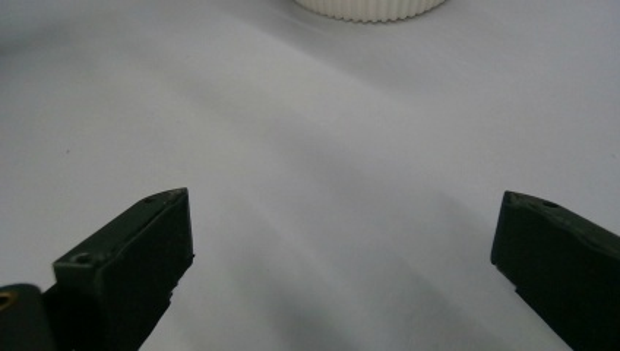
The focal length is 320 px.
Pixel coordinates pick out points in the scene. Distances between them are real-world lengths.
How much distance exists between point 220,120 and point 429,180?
124 mm

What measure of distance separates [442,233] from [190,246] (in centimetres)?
9.8

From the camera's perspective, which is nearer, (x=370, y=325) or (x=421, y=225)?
(x=370, y=325)

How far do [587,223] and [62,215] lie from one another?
0.688ft

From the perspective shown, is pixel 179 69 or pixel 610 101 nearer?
pixel 610 101

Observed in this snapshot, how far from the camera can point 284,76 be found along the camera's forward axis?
0.211 meters

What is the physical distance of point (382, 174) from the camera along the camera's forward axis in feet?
0.503

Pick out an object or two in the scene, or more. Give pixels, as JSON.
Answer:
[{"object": "basket", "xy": [370, 6]}]

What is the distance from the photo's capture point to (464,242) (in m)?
0.128

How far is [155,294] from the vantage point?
0.071 m

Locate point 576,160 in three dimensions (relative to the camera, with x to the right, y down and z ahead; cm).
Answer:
(12.3, -0.7, 14.6)

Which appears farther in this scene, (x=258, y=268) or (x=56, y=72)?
(x=56, y=72)

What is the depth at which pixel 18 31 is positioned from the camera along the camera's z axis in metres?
0.308

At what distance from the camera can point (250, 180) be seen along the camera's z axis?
16.1cm

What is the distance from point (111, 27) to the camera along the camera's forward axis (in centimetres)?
29.3

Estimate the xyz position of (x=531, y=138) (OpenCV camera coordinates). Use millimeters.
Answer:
(110, -18, 156)

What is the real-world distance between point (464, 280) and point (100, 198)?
177 millimetres

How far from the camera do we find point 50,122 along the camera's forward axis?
0.698ft
